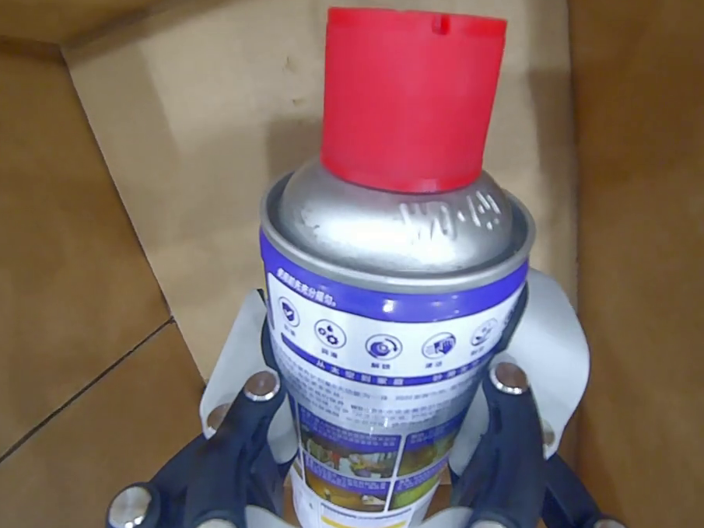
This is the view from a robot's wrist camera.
Question: What's the actual width across the red plastic cap at 412,106 in cm? Use a full sentence.
Answer: In reality, the red plastic cap at 412,106 is 3.2 centimeters wide.

Question: Please tell me the depth of the cardboard box at 701,206 as seen from the camera. (Unit: cm) Use a full sentence.
Answer: Relative to the camera, the cardboard box at 701,206 sits at a depth of 8.4 centimeters.

